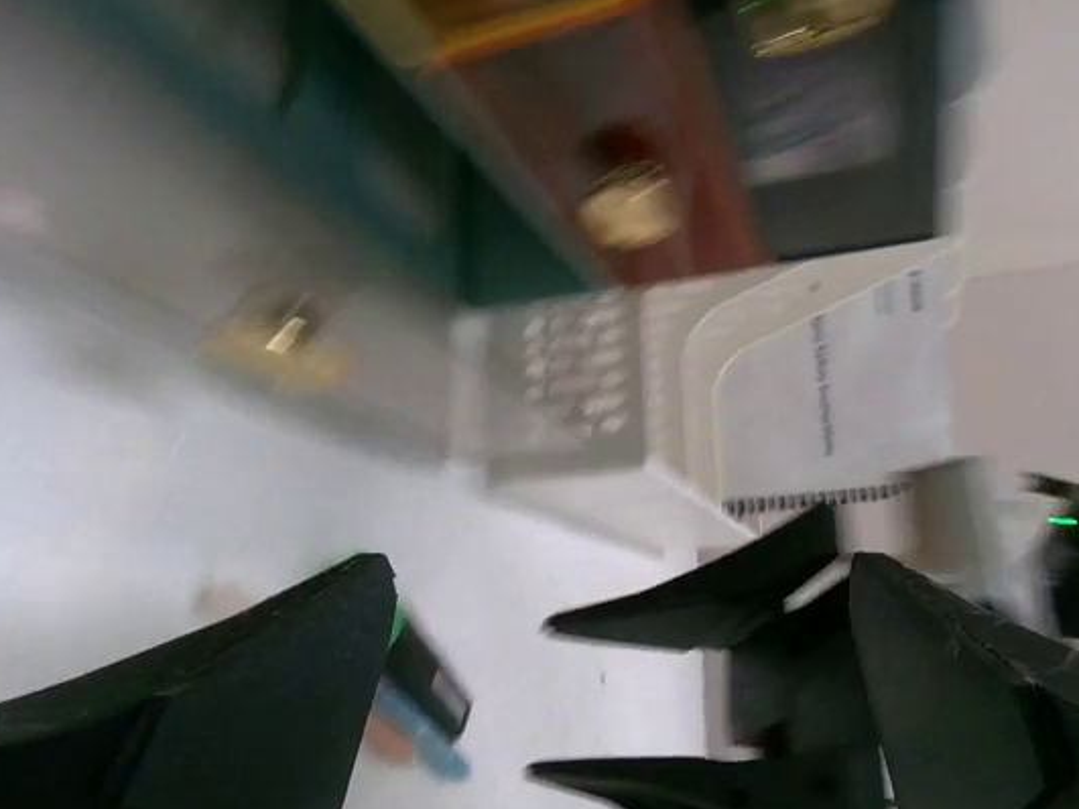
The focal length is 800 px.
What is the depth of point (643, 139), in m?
0.270
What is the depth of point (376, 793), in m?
0.312
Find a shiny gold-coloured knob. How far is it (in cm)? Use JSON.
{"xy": [628, 212], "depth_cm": 28.7}
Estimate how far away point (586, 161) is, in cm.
27.9
